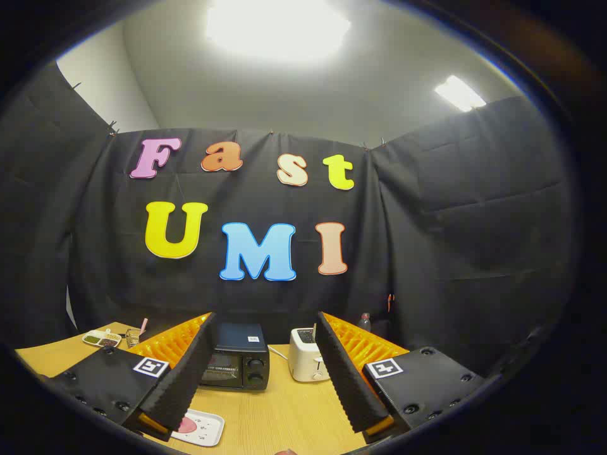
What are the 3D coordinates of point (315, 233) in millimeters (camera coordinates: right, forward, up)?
(61, 1001, -33)

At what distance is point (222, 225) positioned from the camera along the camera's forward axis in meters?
0.884

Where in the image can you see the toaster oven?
(237, 356)

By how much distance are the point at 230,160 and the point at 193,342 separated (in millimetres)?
1063

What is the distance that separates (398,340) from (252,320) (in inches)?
28.68

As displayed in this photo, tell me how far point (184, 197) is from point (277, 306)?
752 millimetres

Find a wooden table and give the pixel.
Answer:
(268, 411)

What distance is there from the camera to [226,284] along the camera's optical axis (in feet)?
2.712

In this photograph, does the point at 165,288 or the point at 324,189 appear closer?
the point at 165,288

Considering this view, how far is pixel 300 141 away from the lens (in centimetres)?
112.7

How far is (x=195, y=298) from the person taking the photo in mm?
768

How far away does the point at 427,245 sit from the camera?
2.725ft

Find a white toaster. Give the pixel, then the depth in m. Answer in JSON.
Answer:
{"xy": [306, 361], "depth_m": 0.404}

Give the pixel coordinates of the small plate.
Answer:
(201, 428)

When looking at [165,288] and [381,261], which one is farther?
[381,261]

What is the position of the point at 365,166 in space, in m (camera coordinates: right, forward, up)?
(0.401, 1.200, 0.438)

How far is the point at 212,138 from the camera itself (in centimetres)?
97.9

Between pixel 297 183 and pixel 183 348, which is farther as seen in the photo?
pixel 297 183

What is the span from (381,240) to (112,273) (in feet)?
4.670

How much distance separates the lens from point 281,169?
40.90 inches

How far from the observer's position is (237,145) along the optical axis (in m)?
1.009
